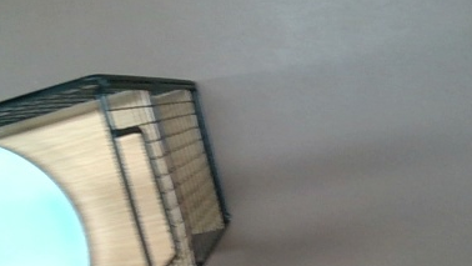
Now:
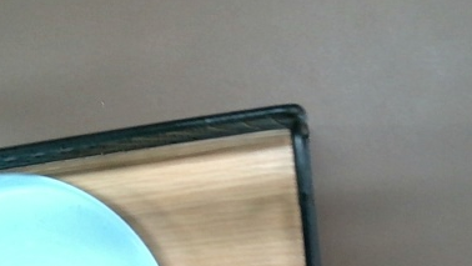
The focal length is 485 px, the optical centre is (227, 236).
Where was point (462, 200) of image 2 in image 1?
[324, 126]
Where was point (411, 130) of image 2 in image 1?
[276, 74]
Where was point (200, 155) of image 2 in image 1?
[83, 114]
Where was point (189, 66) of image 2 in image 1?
[97, 43]
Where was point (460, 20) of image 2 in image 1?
out of view
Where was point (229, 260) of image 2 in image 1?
[115, 187]
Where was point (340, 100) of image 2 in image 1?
[218, 57]
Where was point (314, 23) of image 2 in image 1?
out of view
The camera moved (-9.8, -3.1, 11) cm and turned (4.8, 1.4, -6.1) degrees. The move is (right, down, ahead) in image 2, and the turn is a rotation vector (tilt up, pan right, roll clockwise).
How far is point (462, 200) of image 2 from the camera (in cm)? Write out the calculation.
In image 1: (324, 126)
Lens distortion: small
Without the rotation = (324, 126) rotated by (-4.8, -1.4, 6.1) degrees = (319, 178)
Disparity in x = 319 - 462 = -143 px
Pixels from centre = 319 - 227 = 92 px
Depth = (focal length * move right - pixels from centre * move ahead) / disparity = (485 * (-9.8) - 92 * 11) / (-143) = (-4753 - 1012) / (-143) = -5765 / (-143) = 40.3 cm
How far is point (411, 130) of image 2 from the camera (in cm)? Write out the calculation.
In image 1: (276, 74)
Lens distortion: small
Without the rotation = (276, 74) rotated by (-4.8, -1.4, 6.1) degrees = (277, 124)
Disparity in x = 277 - 411 = -134 px
Pixels from centre = 277 - 227 = 50 px
Depth = (focal length * move right - pixels from centre * move ahead) / disparity = (485 * (-9.8) - 50 * 11) / (-134) = (-4753 - 550) / (-134) = -5303 / (-134) = 39.6 cm
